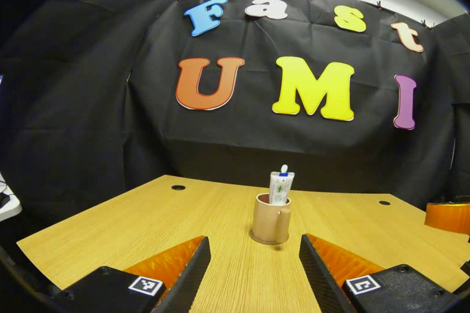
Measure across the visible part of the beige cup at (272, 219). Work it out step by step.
Actual span ≈ 7.5 cm
Opposite edges: (253, 216), (289, 222)
Apparent span = √((289 - 253)² + (222 - 216)²) = 36 px
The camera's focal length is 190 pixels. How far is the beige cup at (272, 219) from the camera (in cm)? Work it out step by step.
Depth = focal length · actual span / apparent span = 190 · 7.5 / 36 = 39.6 cm
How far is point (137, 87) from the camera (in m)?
0.65
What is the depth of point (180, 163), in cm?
76.9
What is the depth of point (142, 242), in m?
0.28
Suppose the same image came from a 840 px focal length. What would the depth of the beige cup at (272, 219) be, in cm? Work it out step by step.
Depth = focal length · actual span / apparent span = 840 · 7.5 / 36 = 175.0 cm
